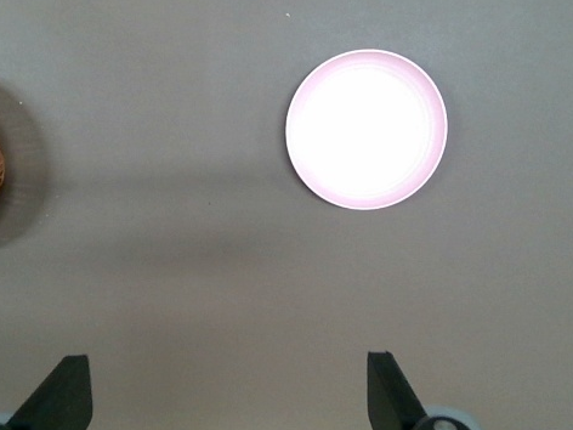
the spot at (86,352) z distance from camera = 0.680 meters
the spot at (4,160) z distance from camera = 0.620 meters
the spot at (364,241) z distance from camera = 0.633 meters
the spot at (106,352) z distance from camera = 0.680 meters
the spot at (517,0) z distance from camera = 0.563 meters
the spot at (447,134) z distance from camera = 0.600 meters
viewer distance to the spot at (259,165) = 0.614 meters
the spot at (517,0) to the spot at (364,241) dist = 0.347 meters
